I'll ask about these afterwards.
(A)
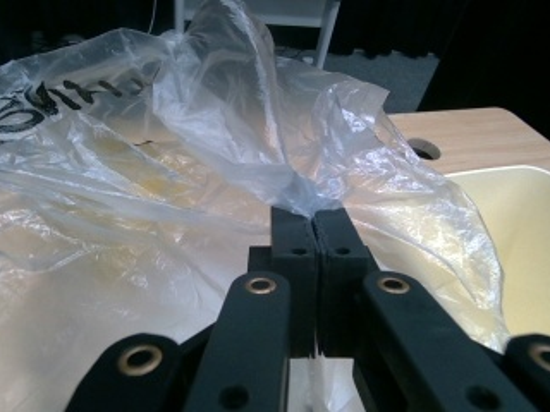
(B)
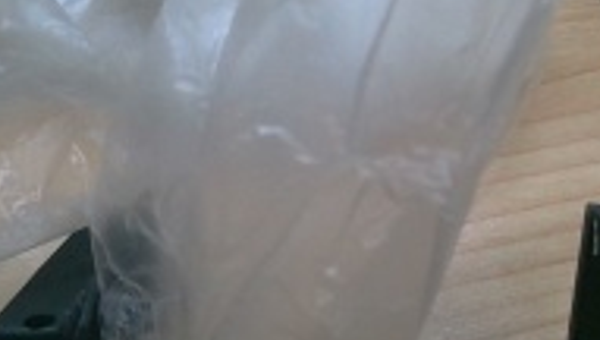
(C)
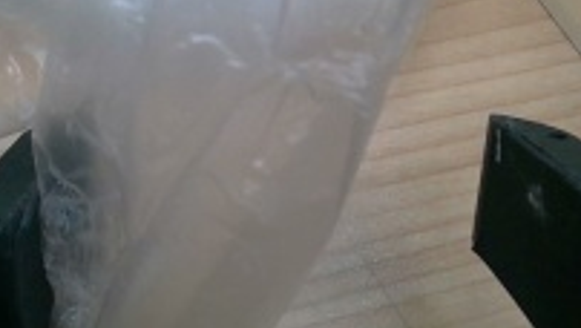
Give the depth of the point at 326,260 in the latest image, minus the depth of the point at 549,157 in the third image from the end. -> -45.8 cm.
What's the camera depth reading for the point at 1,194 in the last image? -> Roughly 7.7 cm.
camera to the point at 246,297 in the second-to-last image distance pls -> Roughly 9.9 cm.
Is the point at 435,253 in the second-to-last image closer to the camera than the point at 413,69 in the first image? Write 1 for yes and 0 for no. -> 1
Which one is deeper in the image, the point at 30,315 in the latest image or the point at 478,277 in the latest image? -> The point at 478,277 in the latest image.
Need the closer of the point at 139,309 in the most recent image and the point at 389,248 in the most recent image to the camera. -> The point at 139,309 in the most recent image.
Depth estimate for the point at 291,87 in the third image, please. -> Roughly 12.9 cm.
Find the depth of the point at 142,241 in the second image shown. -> Roughly 10.4 cm.
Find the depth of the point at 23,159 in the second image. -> Roughly 11.8 cm.
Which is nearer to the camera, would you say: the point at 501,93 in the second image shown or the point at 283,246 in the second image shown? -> The point at 283,246 in the second image shown.
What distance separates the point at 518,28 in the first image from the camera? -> Roughly 128.5 cm.
